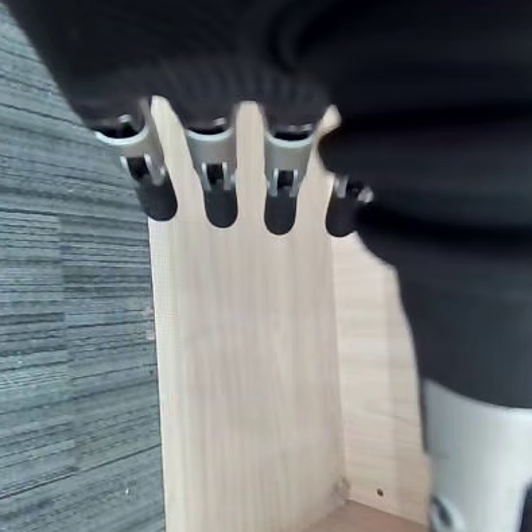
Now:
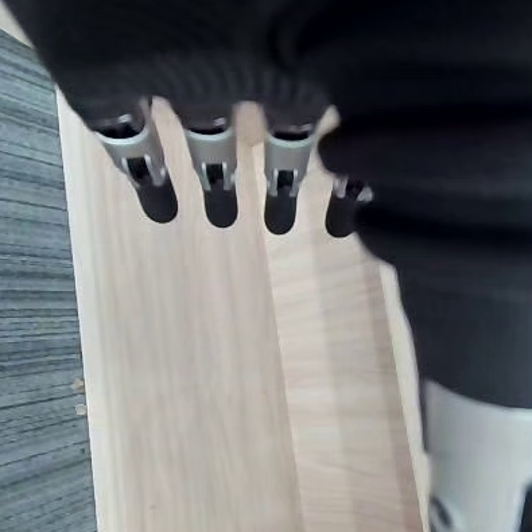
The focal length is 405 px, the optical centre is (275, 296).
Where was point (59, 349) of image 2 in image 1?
[133, 277]
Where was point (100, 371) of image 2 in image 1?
[168, 300]
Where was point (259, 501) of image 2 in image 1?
[305, 437]
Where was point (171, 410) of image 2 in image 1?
[231, 343]
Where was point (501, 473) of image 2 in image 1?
on the gripper
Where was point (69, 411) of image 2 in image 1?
[140, 335]
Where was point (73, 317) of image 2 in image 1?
[145, 247]
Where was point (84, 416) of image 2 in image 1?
[152, 341]
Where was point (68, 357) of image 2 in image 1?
[139, 285]
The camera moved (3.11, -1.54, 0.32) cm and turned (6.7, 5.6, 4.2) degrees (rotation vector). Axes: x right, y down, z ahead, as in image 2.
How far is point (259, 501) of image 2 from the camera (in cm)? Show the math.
In image 1: (305, 437)
Lens distortion: small
With the camera's turn undone = (305, 437) rotated by (-6.7, -5.6, -4.2) degrees = (278, 491)
Disparity in x = 278 - 259 = 19 px
Pixels from centre = 278 - 275 = 3 px
Depth = (focal length * move right - pixels from centre * move ahead) / disparity = (405 * 3.11 - 3 * 0.32) / 19 = (1259.55 - 0.96) / 19 = 1258.59 / 19 = 66.2 cm
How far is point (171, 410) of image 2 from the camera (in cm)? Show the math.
In image 1: (231, 343)
Lens distortion: small
With the camera's turn undone = (231, 343) rotated by (-6.7, -5.6, -4.2) degrees = (194, 398)
Disparity in x = 194 - 171 = 23 px
Pixels from centre = 194 - 275 = -81 px
Depth = (focal length * move right - pixels from centre * move ahead) / disparity = (405 * 3.11 - (-81) * 0.32) / 23 = (1259.55 - (-25.92)) / 23 = 1285.47 / 23 = 55.9 cm
